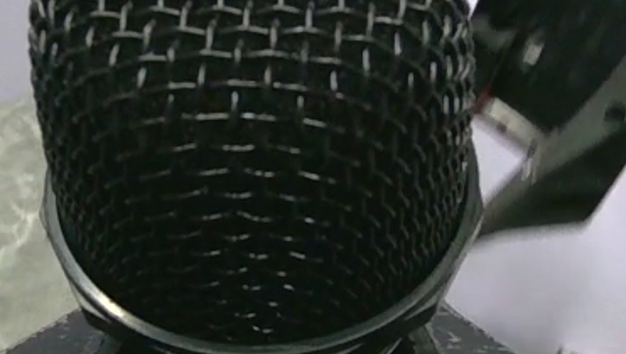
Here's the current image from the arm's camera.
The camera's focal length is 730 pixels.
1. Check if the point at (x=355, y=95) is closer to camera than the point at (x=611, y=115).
yes
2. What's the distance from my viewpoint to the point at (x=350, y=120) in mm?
~63 millimetres
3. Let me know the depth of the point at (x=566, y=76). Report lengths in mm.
~335 millimetres
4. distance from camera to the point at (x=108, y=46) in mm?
~60 millimetres
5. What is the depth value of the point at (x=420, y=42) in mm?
~65 millimetres
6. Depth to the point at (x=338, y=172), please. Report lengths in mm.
~65 millimetres
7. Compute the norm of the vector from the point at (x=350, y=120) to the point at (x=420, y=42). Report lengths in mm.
~10 millimetres
